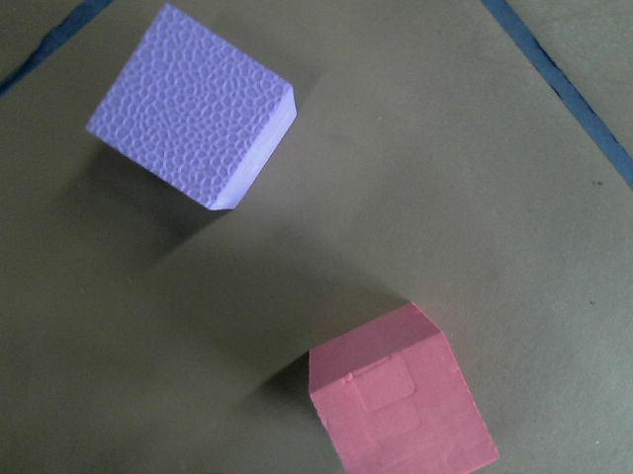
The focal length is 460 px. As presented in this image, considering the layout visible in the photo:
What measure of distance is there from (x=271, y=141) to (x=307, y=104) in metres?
0.04

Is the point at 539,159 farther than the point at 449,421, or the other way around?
the point at 539,159

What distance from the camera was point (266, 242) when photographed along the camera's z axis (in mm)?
245

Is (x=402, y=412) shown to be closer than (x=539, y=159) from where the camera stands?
Yes

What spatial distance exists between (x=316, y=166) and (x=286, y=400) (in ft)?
0.42

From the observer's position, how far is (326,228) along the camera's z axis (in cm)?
24.5

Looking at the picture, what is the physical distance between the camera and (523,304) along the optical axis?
0.815ft

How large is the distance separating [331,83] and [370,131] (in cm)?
3.2

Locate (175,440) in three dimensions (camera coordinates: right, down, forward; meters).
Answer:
(-0.078, 0.113, 0.251)

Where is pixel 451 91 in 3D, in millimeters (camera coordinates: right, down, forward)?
(71, -76, 242)

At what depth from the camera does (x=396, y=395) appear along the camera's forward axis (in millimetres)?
189

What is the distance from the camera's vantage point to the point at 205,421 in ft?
0.82

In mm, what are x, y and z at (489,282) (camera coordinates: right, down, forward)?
(93, 26, 248)

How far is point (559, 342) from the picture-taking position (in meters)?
0.25

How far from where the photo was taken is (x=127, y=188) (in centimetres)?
24.3

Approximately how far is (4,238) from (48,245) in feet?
0.08

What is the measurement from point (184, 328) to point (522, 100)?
0.22m

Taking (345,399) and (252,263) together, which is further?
(252,263)

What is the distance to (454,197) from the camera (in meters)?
0.24

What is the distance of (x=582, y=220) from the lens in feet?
0.81

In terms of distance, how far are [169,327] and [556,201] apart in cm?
21.9
